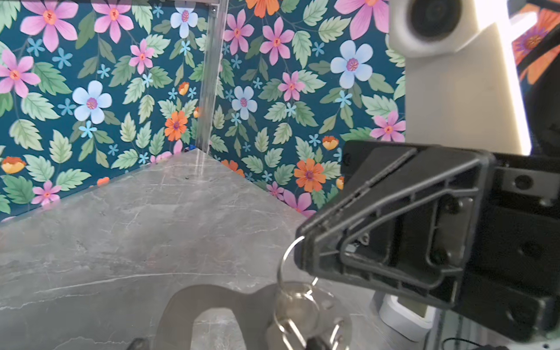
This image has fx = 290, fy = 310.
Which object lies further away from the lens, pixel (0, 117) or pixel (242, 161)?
pixel (242, 161)
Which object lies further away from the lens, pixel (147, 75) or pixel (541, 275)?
pixel (147, 75)
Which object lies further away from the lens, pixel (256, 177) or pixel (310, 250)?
pixel (256, 177)
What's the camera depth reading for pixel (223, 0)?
~75.0 cm
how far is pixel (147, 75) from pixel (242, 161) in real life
~35.7 cm
